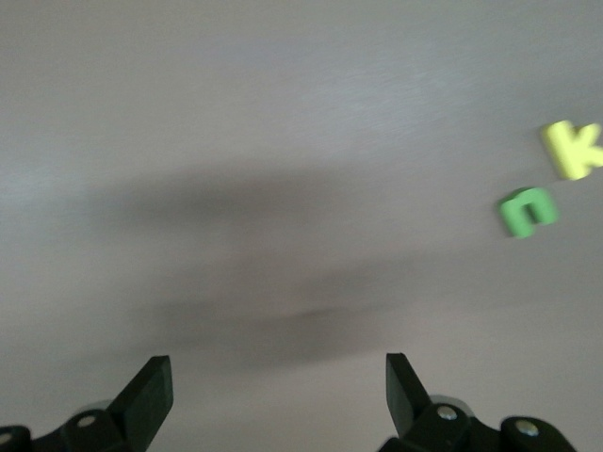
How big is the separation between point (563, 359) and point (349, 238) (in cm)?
15.5

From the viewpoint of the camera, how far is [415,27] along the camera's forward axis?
18.7cm

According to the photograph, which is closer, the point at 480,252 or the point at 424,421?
the point at 424,421

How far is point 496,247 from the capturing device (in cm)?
20.9

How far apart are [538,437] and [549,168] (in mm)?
159

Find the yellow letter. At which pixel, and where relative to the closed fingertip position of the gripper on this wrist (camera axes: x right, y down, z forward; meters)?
(574, 148), offset (0.158, -0.103, 0.032)

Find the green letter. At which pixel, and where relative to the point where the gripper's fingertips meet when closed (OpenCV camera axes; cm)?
(528, 210), offset (13.7, -6.9, 3.9)

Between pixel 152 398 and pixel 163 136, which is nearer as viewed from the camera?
pixel 152 398

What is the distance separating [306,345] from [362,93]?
0.15 metres

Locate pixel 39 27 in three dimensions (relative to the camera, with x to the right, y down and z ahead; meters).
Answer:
(-0.136, -0.103, 0.187)

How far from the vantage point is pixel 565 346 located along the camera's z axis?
22.1 centimetres

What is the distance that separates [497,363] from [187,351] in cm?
19.0

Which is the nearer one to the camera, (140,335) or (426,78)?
(426,78)

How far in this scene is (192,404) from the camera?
0.23 meters

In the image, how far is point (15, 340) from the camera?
22.1 cm

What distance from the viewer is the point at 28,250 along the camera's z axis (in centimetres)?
21.0

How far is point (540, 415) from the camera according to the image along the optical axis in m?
0.23

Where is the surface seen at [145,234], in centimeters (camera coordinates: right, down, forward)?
(-9.0, 0.4, 20.8)

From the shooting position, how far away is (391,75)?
19.1cm
